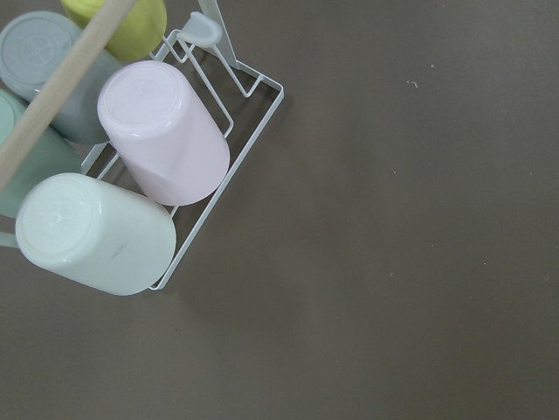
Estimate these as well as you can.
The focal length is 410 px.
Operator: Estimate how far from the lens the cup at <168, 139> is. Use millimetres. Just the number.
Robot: 245
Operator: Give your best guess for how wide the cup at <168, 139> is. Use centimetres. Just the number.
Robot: 6.1
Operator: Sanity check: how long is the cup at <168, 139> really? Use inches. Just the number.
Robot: 4.0
